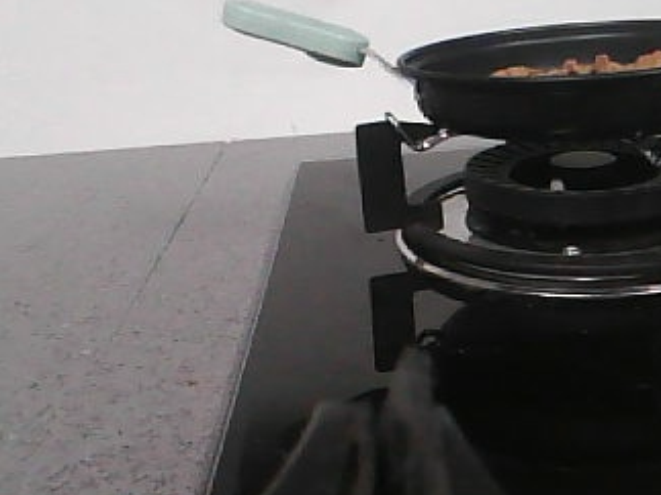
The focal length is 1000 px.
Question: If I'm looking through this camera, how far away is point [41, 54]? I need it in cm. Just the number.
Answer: 72.5

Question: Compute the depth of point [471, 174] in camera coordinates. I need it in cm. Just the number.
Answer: 45.4

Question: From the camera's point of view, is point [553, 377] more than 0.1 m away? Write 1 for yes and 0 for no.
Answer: 1

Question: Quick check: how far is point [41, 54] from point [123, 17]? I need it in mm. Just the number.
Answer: 65

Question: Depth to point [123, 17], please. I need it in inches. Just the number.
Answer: 28.1

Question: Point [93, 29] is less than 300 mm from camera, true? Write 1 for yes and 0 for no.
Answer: 0

